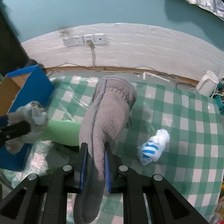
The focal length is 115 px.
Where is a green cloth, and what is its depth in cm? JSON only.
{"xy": [61, 133], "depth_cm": 20.5}
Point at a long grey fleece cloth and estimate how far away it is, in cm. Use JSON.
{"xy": [109, 116], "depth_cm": 13.2}
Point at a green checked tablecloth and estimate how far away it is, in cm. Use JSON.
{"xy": [183, 116], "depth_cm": 25.4}
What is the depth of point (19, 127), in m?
0.126
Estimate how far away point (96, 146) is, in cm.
10.7
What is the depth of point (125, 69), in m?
0.843
